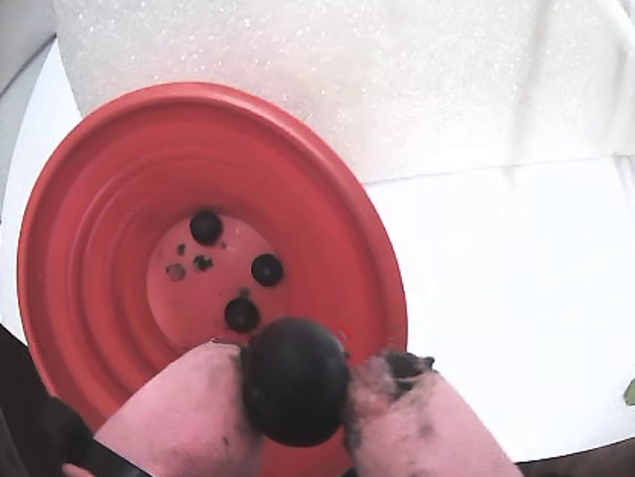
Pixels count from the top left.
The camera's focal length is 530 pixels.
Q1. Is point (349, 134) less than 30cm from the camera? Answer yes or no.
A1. Yes.

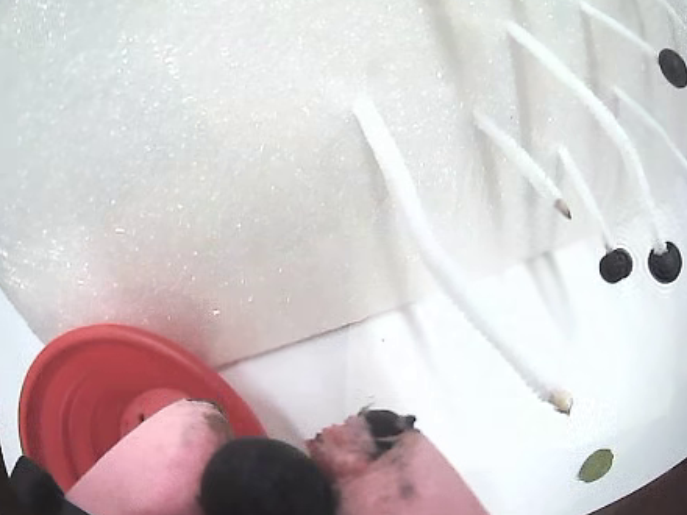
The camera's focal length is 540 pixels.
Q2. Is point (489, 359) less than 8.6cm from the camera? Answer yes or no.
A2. No.

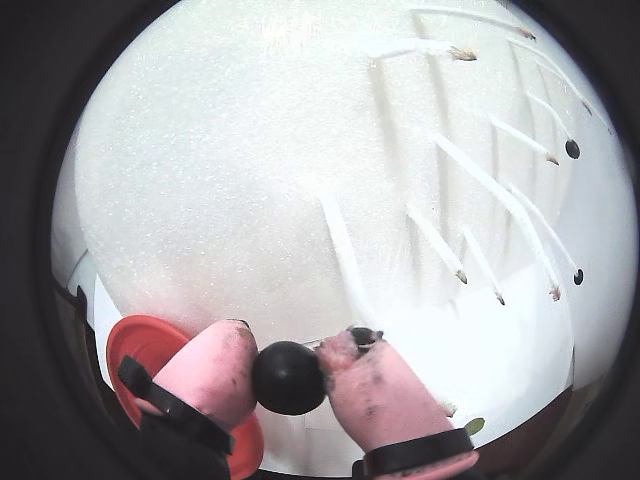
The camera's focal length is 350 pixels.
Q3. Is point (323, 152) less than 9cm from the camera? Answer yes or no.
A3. No.

